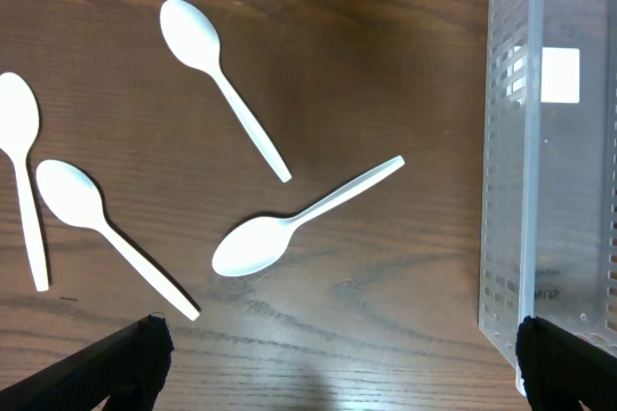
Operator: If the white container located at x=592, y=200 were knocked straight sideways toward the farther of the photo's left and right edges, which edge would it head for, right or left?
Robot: Left.
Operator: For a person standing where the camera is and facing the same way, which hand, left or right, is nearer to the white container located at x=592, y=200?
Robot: Right.
